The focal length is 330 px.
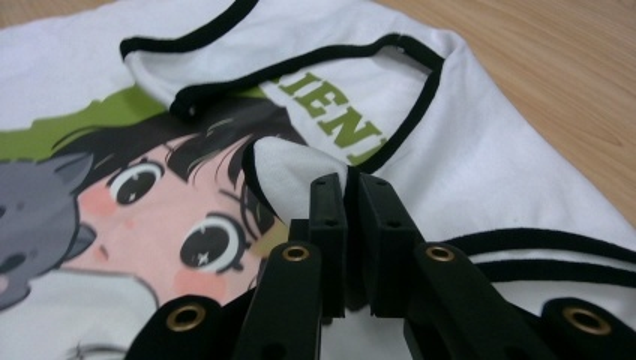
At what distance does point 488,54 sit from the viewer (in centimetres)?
21.7

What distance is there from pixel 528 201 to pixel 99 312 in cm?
17.2

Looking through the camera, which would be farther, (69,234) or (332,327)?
(69,234)

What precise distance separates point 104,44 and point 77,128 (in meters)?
0.07

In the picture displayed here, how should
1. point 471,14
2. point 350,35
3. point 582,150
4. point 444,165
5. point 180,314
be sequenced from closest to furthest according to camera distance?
point 180,314, point 444,165, point 582,150, point 350,35, point 471,14

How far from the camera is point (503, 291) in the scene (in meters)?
0.10

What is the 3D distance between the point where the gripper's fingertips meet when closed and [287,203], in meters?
0.02

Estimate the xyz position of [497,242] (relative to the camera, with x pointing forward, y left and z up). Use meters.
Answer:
(0.117, -0.065, -0.022)

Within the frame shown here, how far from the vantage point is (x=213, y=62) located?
7.43 inches

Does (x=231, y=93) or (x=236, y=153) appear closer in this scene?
(x=236, y=153)

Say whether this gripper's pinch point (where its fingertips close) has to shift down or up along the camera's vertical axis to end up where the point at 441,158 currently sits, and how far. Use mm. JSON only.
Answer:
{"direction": "up", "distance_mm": 19}

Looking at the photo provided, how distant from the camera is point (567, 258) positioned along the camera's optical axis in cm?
11.6

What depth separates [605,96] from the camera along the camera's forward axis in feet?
0.65

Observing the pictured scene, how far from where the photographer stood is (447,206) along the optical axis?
0.13 metres

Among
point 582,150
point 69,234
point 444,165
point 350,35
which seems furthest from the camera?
point 350,35

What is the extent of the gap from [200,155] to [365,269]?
10.1 cm

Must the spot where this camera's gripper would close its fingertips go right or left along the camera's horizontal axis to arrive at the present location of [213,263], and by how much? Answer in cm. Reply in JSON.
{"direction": "left", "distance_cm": 4.8}

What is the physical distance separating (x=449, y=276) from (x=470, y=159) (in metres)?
0.11

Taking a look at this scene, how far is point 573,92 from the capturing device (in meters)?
0.20

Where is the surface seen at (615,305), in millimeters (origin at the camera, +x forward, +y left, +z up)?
(104, -96, -40)

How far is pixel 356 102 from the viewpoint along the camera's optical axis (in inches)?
7.01

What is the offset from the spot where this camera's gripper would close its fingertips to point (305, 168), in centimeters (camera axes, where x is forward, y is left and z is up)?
(1.0, 1.3, 1.3)

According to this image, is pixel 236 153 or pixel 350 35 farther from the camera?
pixel 350 35

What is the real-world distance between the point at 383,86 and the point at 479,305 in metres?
0.15

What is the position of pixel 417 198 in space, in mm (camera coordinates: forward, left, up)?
(135, -42, -7)

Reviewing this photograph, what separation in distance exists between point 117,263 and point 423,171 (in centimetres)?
13.0

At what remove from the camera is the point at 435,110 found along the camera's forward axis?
16.9 cm
